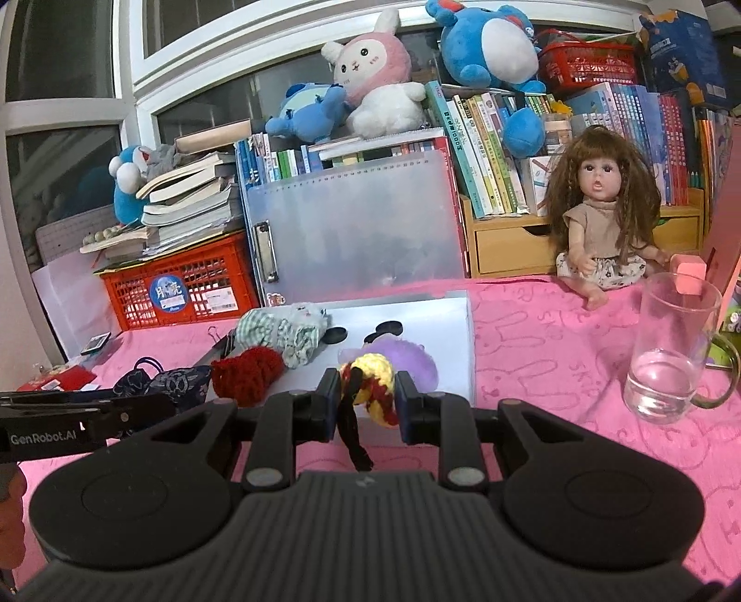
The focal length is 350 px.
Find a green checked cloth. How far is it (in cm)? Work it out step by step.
Pixel: (292, 331)
Endpoints: (245, 314), (319, 343)
Size in pixels = sqrt((319 - 245)^2 + (343 - 314)^2) = 79 px
Actual size: about 9.3 cm
Distance = focal length * actual size / size in pixels = 350 * 9.3 / 79 = 41.2 cm
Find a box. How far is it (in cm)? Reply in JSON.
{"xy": [536, 168], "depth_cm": 46.6}
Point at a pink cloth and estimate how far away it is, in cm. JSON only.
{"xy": [556, 356], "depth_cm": 30.1}
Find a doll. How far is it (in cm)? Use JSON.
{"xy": [603, 199], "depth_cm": 37.8}
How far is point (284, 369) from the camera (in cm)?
37.1
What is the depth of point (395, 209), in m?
0.51
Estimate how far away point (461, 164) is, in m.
0.52
